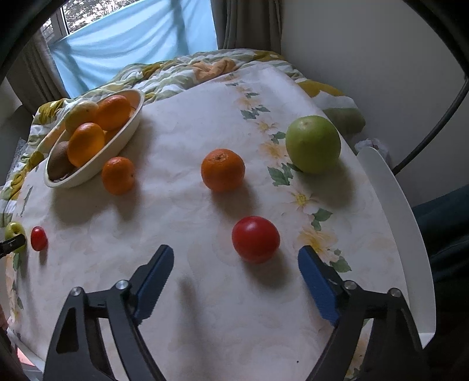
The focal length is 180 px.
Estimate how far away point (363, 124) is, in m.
0.382
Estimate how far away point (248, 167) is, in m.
0.168
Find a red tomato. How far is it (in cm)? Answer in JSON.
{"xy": [254, 236], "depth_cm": 11.2}
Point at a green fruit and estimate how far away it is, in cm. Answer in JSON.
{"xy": [311, 139], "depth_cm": 12.9}
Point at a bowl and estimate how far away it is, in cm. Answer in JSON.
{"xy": [135, 97], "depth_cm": 21.6}
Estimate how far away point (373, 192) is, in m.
0.134
